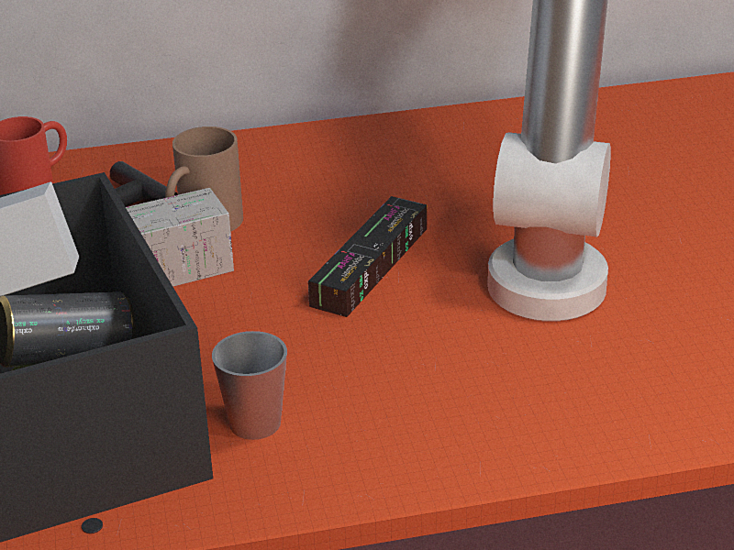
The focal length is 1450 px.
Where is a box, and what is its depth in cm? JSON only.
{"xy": [367, 257], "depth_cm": 157.4}
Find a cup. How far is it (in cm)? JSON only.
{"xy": [254, 391], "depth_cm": 133.3}
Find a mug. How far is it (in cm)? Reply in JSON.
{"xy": [27, 153], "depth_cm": 172.5}
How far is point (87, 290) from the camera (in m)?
1.520
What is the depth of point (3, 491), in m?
1.239
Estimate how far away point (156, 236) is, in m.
1.554
